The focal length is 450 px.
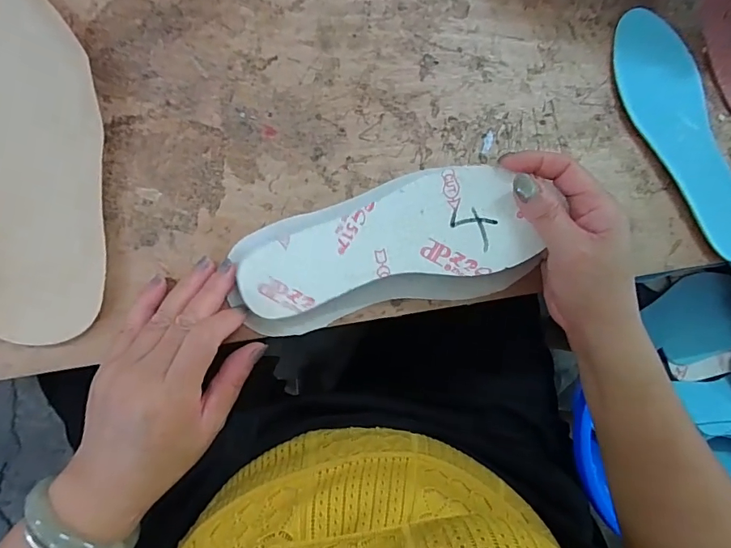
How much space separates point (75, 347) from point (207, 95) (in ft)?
0.635

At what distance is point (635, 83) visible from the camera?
0.364 m

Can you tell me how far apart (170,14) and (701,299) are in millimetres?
648

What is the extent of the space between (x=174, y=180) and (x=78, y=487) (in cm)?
20.1

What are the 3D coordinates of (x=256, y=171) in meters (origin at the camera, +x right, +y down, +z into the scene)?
(-0.077, -0.073, 0.332)

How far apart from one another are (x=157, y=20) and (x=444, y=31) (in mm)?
210

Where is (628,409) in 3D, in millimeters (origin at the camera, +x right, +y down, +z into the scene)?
(180, 93, 295)

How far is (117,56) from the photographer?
33.1 cm

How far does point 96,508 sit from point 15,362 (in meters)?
0.110

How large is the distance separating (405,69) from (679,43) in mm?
235

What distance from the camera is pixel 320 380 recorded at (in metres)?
0.982

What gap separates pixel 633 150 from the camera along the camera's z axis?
362 mm

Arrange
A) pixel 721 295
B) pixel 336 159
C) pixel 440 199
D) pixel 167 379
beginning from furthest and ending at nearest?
1. pixel 721 295
2. pixel 336 159
3. pixel 440 199
4. pixel 167 379

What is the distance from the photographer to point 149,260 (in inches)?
12.58

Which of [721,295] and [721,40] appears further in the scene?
[721,295]

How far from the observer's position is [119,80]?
0.329 meters

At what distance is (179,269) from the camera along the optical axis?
0.322 m

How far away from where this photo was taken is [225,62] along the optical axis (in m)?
0.338

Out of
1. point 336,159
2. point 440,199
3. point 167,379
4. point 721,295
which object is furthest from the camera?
point 721,295

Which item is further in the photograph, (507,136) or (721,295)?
(721,295)

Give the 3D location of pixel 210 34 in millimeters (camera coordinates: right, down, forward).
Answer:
(-111, -173, 339)

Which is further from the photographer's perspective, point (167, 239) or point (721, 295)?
point (721, 295)

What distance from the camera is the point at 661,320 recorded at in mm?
559
